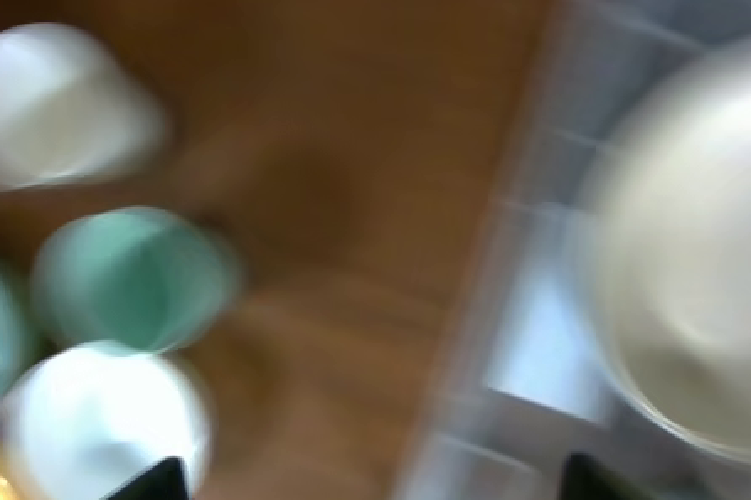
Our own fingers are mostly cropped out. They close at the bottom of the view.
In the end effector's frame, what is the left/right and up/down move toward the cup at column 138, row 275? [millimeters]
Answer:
You'd move 134 millimeters to the left and 52 millimeters down.
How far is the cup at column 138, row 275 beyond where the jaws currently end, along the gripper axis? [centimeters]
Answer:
20 centimeters.
